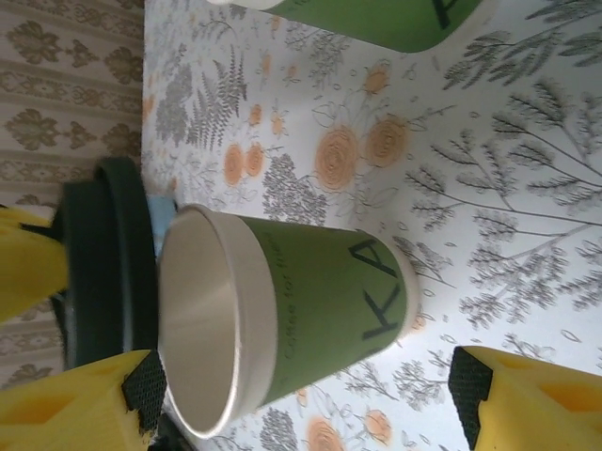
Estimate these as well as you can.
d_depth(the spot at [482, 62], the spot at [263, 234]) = 2.4 cm
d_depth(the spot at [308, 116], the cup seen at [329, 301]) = 12.3 cm
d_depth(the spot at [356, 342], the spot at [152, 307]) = 5.1 cm
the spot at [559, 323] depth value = 13.8 cm
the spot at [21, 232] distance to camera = 13.6 cm
